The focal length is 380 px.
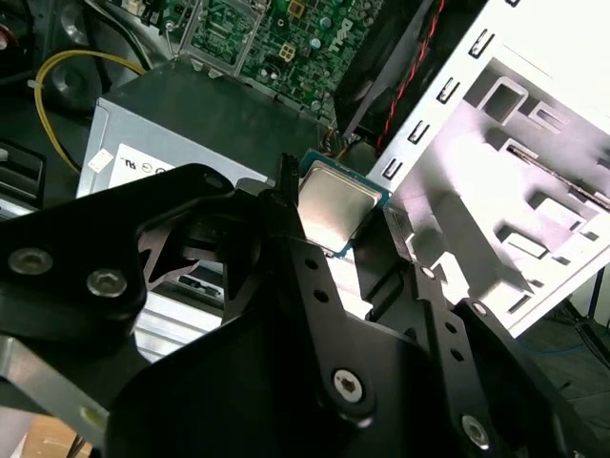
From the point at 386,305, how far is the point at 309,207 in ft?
0.17

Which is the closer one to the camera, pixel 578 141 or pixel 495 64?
pixel 495 64

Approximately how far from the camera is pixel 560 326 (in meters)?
1.69

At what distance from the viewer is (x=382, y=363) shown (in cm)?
8.2

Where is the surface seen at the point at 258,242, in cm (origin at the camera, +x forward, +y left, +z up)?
(10.4, 1.2, -0.5)

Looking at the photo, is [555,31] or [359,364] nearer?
[359,364]

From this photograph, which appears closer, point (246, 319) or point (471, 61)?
point (246, 319)

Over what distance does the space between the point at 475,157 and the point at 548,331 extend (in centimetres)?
173.2

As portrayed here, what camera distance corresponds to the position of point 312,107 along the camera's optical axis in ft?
1.08

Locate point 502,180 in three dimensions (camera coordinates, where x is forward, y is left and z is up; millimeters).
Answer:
(375, -199, 45)

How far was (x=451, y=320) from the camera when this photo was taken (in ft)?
0.33

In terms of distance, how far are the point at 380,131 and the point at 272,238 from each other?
0.12m

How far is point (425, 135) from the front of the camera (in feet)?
0.59

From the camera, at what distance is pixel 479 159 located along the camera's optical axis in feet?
1.19

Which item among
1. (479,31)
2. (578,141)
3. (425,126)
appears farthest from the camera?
(578,141)

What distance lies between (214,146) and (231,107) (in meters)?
0.07

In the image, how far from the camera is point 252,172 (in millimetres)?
210

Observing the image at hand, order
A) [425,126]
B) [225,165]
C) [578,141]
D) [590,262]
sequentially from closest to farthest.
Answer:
[425,126] → [225,165] → [578,141] → [590,262]

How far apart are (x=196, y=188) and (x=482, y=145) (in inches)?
12.96

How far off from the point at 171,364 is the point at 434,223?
380mm

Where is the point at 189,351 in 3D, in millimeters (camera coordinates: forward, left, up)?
(66, 20, -22)

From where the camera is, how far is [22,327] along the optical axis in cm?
6.1

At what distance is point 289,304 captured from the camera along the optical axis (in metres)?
0.08
